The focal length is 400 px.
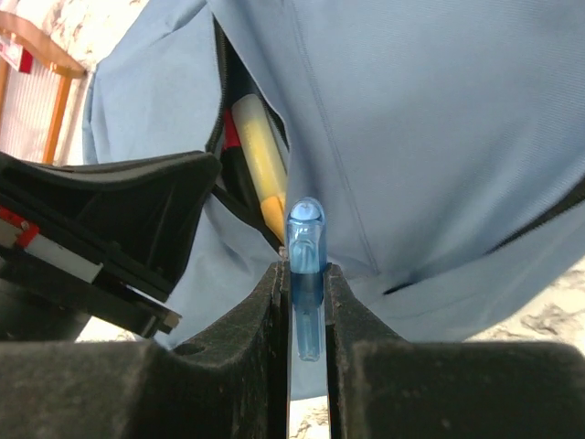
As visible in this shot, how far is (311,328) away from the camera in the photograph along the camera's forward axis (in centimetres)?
14.1

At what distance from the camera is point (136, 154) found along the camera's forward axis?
32.0 centimetres

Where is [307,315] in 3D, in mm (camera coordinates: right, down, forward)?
(5, 34, 139)

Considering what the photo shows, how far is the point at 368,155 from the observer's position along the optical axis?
24.1 centimetres

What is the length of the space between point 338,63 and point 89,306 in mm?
194

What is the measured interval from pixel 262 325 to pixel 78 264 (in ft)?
0.33

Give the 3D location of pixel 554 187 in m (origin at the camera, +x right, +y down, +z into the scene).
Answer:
(0.135, -0.016, 0.192)

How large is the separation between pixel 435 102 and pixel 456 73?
1.9 cm

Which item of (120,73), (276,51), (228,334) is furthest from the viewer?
(120,73)

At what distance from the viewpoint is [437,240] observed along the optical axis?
0.753ft

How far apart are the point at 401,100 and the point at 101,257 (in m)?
0.18

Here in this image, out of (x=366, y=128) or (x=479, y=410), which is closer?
(x=479, y=410)

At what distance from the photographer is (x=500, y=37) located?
19.9 cm

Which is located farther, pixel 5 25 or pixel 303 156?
pixel 5 25

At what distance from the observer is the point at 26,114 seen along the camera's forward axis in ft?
1.94

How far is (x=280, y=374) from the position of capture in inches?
3.84

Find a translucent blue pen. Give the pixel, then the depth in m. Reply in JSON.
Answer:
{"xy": [305, 240], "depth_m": 0.127}

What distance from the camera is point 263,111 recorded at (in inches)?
10.41
